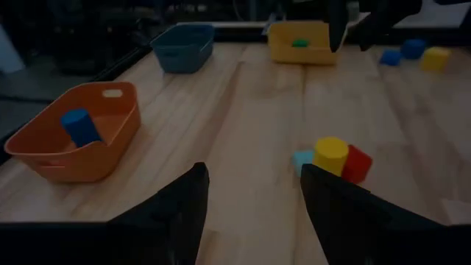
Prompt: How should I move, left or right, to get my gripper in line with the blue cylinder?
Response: left

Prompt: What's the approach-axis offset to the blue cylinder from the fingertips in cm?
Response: roughly 16.8 centimeters

